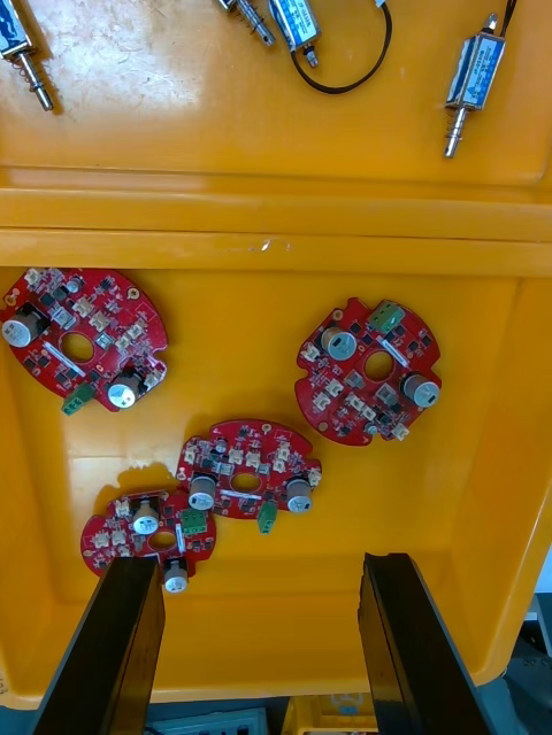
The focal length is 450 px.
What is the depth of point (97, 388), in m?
0.266
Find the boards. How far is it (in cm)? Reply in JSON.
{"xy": [369, 369], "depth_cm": 27.6}
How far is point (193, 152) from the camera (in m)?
0.226
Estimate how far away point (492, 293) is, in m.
0.267
